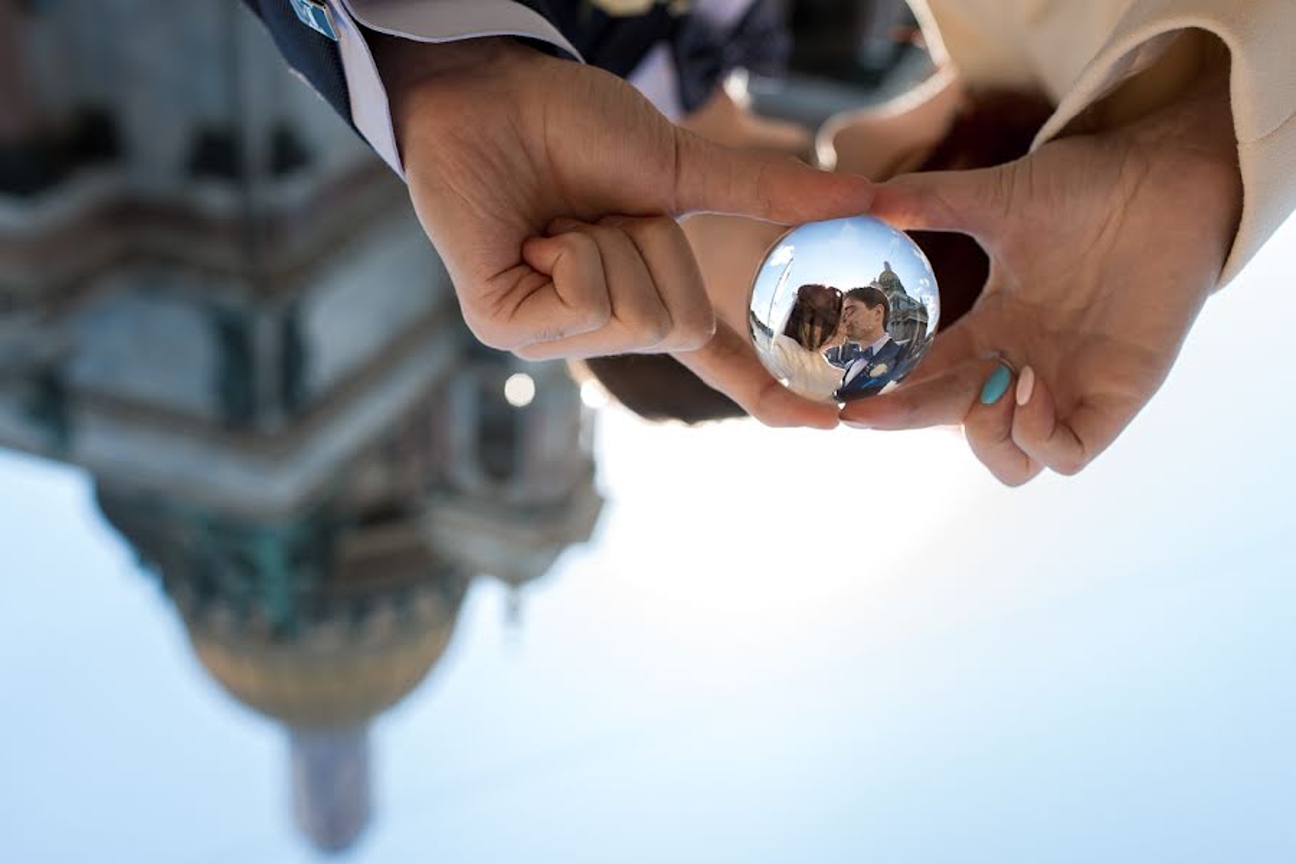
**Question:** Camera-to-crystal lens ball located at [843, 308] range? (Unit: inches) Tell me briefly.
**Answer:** 24.6 inches or so.

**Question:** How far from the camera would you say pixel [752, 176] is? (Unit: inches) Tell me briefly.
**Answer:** It's roughly 25.6 inches from the lens.

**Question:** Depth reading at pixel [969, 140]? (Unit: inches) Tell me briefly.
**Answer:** Its depth is about 33.5 inches.

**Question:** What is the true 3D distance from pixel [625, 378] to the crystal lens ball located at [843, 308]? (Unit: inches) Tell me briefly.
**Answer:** It comes to 8.6 inches.

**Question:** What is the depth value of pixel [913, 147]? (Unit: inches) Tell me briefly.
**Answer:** I'd estimate 34.9 inches.

